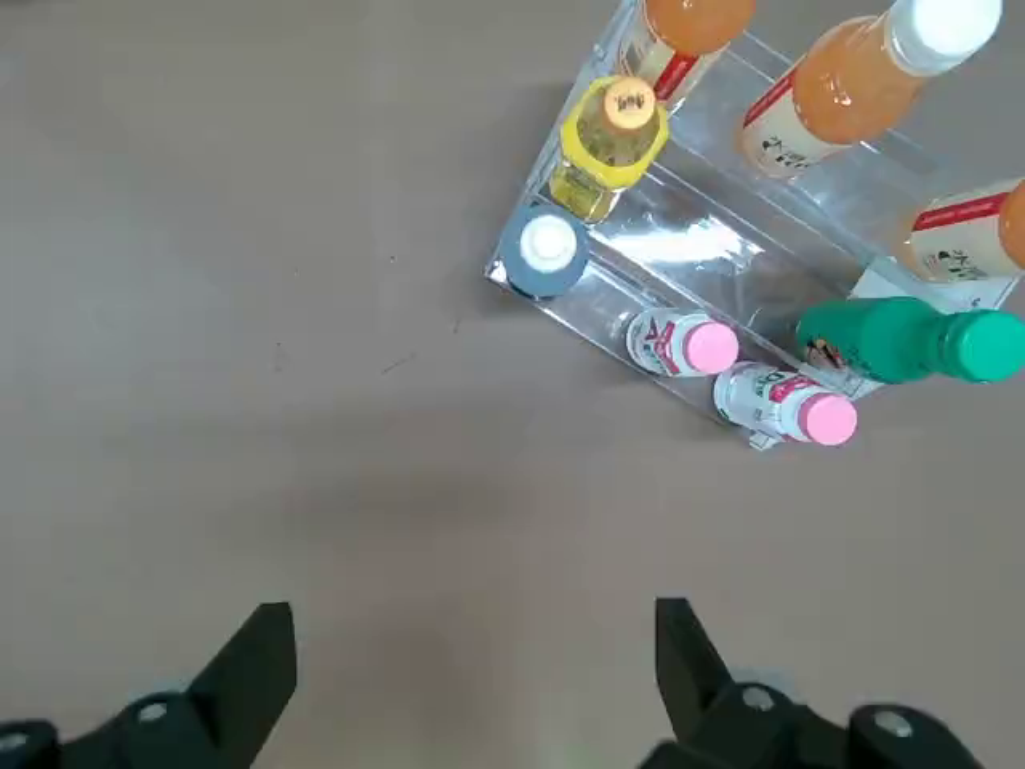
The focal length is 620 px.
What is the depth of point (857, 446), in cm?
67.4
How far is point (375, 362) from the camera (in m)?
0.665
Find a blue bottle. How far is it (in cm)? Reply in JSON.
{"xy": [543, 257], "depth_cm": 43.6}
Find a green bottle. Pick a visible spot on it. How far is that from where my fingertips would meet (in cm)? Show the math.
Where the fingertips would meet: pixel (480, 604), depth ≈ 15.6 cm
Green bottle: pixel (907, 342), depth ≈ 42.5 cm
Forward = object depth - fingertip depth = 42.5 - 15.6 = 26.9 cm
Right of the fingertips ≈ 28.0 cm
Down from the fingertips ≈ -8.6 cm
Distance = √(forward² + right² + down²) = √(26.9² + 28.0² + (-8.6)²) = 39.8 cm
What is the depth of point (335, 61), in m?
0.628
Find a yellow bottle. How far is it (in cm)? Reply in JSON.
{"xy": [609, 144], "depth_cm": 36.7}
